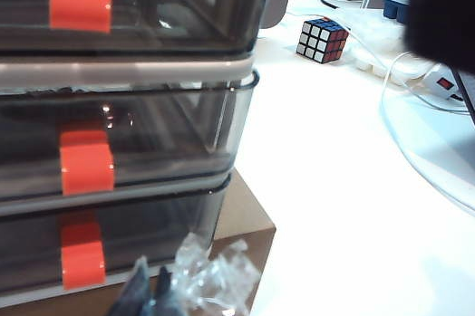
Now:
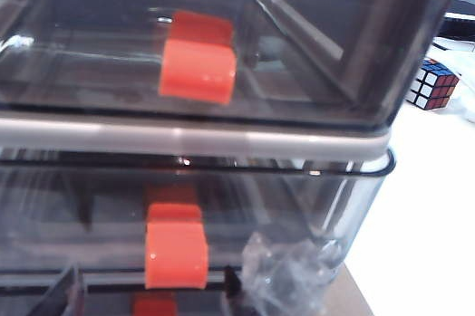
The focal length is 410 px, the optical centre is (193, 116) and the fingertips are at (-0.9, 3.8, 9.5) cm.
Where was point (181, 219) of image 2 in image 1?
[89, 142]
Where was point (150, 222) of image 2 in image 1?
[62, 147]
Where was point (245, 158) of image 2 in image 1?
[138, 86]
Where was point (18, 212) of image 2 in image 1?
out of view
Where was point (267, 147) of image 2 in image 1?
[155, 73]
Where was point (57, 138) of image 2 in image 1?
out of view
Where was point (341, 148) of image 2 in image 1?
[216, 69]
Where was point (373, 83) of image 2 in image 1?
[236, 16]
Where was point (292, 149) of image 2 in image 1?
[176, 74]
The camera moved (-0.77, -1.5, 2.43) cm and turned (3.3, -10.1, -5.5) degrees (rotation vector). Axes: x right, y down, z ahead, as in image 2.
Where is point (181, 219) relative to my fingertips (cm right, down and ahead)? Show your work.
Match in image 1: (89, 142)
Lens distortion: small
Corrected for the turn = (89, 142) rotated by (-3.3, 10.1, 5.5) degrees = (160, 158)
Disparity in y = 158 - 219 = -61 px
Pixels from centre = 158 - 116 = 42 px
Depth = (focal length × move down - pixels from centre × move ahead) / disparity = (410 × (-1.5) - 42 × 2.43) / (-61) = (-615 - 102.06) / (-61) = -717.06 / (-61) = 11.8 cm
Right of the camera = (x - centre x) × depth / focal length = (181 - 193) × 11.8 / 410 = -0.3 cm
Down from the camera = (y - centre y) × depth / focal length = (219 - 116) × 11.8 / 410 = 3.0 cm
Offset = (right, down, depth) - fingertips = (-0.3, 3.0, 11.8) - (-0.9, 3.8, 9.5) = (0.6, -0.8, 2.3) cm
Is that point where the fingertips would close? no
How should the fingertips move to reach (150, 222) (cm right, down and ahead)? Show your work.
Match in image 1: (62, 147)
Lens distortion: small
Corrected for the turn = (62, 147) rotated by (-3.3, 10.1, 5.5) degrees = (134, 160)
Disparity in y = 160 - 222 = -62 px
Pixels from centre = 160 - 116 = 44 px
Depth = (focal length × move down - pixels from centre × move ahead) / disparity = (410 × (-1.5) - 44 × 2.43) / (-62) = (-615 - 106.92) / (-62) = -721.92 / (-62) = 11.6 cm
Right of the camera = (x - centre x) × depth / focal length = (150 - 193) × 11.6 / 410 = -1.2 cm
Down from the camera = (y - centre y) × depth / focal length = (222 - 116) × 11.6 / 410 = 3.0 cm
Offset = (right, down, depth) - fingertips = (-1.2, 3.0, 11.6) - (-0.9, 3.8, 9.5) = (-0.3, -0.8, 2.1) cm
Is that point where the fingertips would close? no
